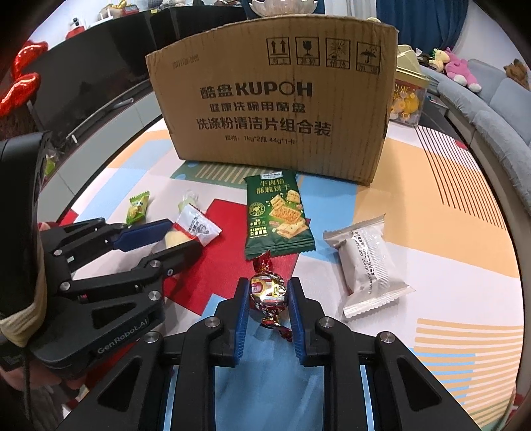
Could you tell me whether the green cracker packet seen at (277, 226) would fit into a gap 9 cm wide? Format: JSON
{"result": true}
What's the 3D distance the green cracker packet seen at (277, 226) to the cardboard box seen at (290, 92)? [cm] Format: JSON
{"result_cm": 10.9}
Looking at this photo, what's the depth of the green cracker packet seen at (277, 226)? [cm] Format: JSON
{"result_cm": 15.8}
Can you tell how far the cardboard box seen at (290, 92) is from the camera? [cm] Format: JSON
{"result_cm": 13.4}
